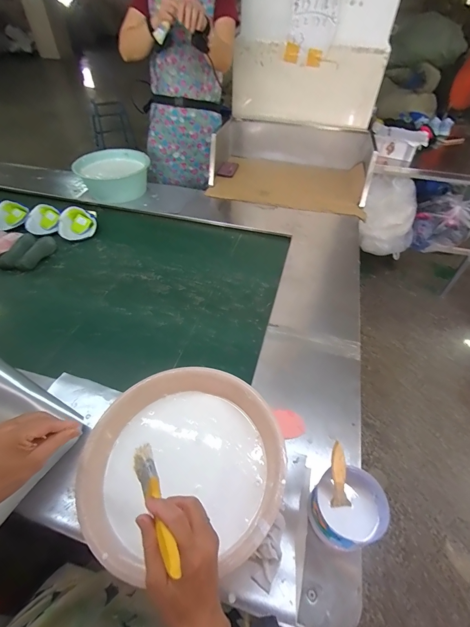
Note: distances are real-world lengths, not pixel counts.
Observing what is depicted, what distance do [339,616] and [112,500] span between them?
1.255ft

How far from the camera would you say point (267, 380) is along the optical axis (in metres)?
0.71

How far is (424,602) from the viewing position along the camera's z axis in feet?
3.25

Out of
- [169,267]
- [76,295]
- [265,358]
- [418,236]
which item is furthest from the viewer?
[418,236]

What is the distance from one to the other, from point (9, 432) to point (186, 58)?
1456 mm

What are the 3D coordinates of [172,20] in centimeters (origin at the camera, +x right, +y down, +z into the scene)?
(-21.8, -101.8, 104.3)

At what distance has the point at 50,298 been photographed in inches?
36.36

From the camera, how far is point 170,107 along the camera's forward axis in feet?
4.42

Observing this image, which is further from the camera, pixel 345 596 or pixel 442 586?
pixel 442 586

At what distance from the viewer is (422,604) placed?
98.8cm

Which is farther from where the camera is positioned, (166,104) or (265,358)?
(166,104)

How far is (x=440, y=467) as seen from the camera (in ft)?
4.17

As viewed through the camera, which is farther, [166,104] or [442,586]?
[166,104]

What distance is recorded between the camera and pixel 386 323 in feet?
6.19

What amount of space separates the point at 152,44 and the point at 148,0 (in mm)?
133

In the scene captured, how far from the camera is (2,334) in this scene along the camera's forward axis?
0.85m

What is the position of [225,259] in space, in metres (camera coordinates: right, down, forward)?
(-0.035, -0.197, 1.090)

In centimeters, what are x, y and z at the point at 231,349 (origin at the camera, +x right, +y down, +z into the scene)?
(-0.9, 9.4, 79.4)

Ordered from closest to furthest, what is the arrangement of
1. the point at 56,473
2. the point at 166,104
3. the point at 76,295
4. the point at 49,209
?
the point at 56,473 → the point at 76,295 → the point at 49,209 → the point at 166,104

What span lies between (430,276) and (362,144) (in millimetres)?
1235

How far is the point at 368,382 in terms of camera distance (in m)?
1.53

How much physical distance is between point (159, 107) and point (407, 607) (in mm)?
2126

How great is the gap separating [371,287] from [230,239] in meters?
1.33
